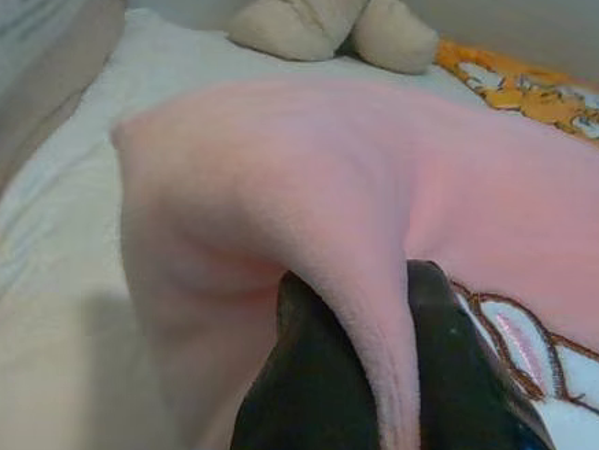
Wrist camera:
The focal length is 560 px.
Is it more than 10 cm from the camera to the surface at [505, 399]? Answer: nope
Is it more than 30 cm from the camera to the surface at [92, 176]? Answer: yep
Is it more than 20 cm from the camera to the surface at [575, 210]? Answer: nope
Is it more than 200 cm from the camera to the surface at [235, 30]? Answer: nope
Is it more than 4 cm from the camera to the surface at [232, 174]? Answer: yep
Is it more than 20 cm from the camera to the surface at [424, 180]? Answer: nope
